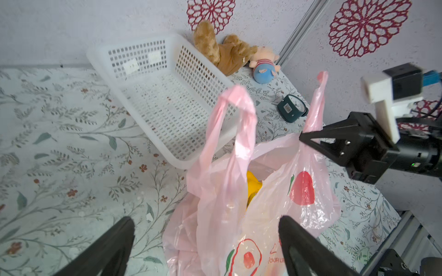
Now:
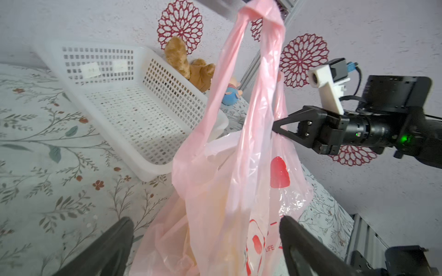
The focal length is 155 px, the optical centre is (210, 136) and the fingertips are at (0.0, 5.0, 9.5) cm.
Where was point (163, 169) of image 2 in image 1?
[187, 164]
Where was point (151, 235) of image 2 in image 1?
[180, 212]
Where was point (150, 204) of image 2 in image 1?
[181, 185]
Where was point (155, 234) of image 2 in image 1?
[183, 213]
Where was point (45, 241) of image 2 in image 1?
[113, 206]
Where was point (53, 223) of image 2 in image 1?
[117, 195]
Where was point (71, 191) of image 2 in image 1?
[125, 172]
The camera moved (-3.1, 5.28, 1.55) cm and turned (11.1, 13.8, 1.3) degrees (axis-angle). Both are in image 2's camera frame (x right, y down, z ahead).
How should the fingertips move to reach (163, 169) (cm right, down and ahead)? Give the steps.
Same point in image 1: (187, 164)
Lens distortion: small
Corrected for the turn = (187, 164) rotated by (-11.1, -13.8, -1.3) degrees = (145, 201)
Parallax in y = 201 - 169 = 32 px
Pixels from centre = 201 - 136 = 65 px
Depth = (focal length × move down - pixels from centre × move ahead) / parallax = (155 × 5.28 - 65 × 1.55) / 32 = (818.4 - 100.75) / 32 = 717.65 / 32 = 22.4 cm
Right of the camera ≈ -6.8 cm
Down from the camera ≈ 4.4 cm
Offset = (right, down, depth) - fingertips = (-6.8, 4.4, 22.4) - (0.0, 5.0, 9.5) = (-6.8, -0.6, 12.9) cm
Would the fingertips close on that exact spot? no
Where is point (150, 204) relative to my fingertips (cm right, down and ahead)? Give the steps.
Same point in image 1: (181, 185)
Lens distortion: small
Corrected for the turn = (181, 185) rotated by (-11.1, -13.8, -1.3) degrees = (137, 228)
Parallax in y = 228 - 204 = 24 px
Pixels from centre = 228 - 136 = 92 px
Depth = (focal length × move down - pixels from centre × move ahead) / parallax = (155 × 5.28 - 92 × 1.55) / 24 = (818.4 - 142.6) / 24 = 675.8 / 24 = 28.2 cm
Right of the camera ≈ -10.8 cm
Down from the camera ≈ 11.5 cm
Offset = (right, down, depth) - fingertips = (-10.8, 11.5, 28.2) - (0.0, 5.0, 9.5) = (-10.8, 6.5, 18.7) cm
Would the fingertips close on that exact spot? no
